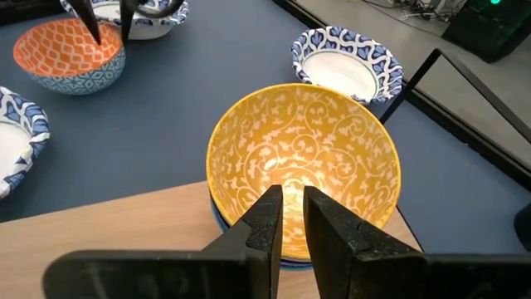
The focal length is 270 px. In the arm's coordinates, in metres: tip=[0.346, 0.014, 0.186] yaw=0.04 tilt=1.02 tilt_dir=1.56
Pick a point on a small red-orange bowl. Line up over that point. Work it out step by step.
Small red-orange bowl: at (71, 51)
Where the gripper would land: (261, 290)
Gap right in the picture: about -0.282 m
Gap up in the picture: about 0.291 m
Picture right, in the arm's axes = (cos(yaw), sin(yaw)) = (cos(0.04), sin(0.04)) = (0.999, 0.040)
Picture up, in the arm's axes = (-sin(yaw), cos(yaw)) = (-0.040, 0.999)
Move = gap right * picture right + gap up * picture up = -0.282 * (0.999, 0.040) + 0.291 * (-0.040, 0.999) = (-0.293, 0.279) m
Goal = tip + move = (0.346, 0.014) + (-0.293, 0.279) = (0.053, 0.293) m
Length of the move = sqrt((-0.293)^2 + 0.279^2) = 0.405 m
Lined up before moving (within 0.02 m)? 0.405 >= 0.02, so no
